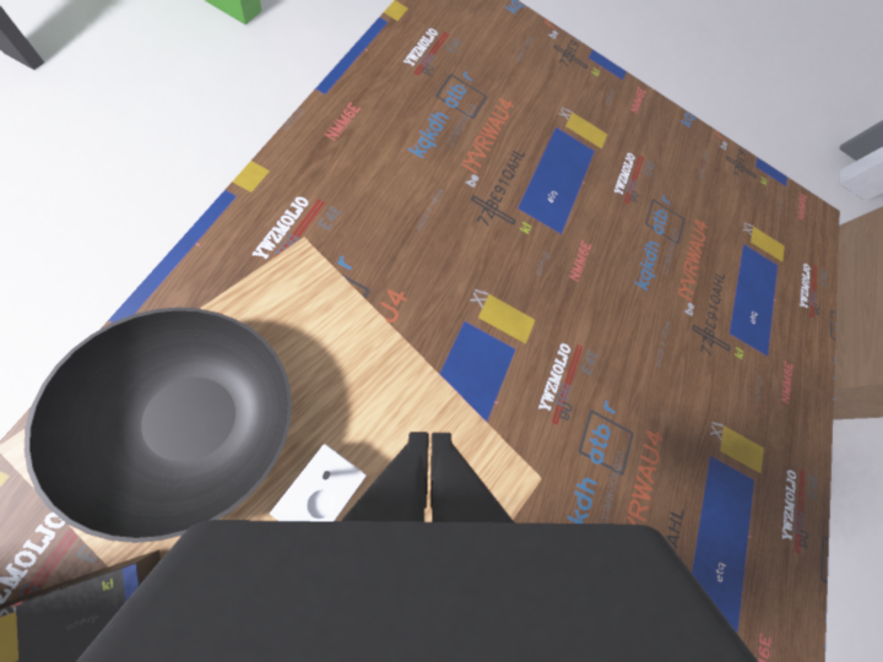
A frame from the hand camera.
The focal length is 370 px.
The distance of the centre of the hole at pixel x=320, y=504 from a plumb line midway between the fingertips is 6.3 centimeters.
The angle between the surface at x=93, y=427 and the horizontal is 39°.
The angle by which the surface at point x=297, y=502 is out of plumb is 90°.
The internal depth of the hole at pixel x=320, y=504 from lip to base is 0.8 centimeters.
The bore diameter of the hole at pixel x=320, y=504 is 2.2 centimeters.
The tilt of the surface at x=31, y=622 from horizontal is 0°.
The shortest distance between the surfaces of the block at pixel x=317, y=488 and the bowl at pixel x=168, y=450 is 2.2 centimeters.
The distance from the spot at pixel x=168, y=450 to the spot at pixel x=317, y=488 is 13.0 centimeters.
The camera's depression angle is 68°.
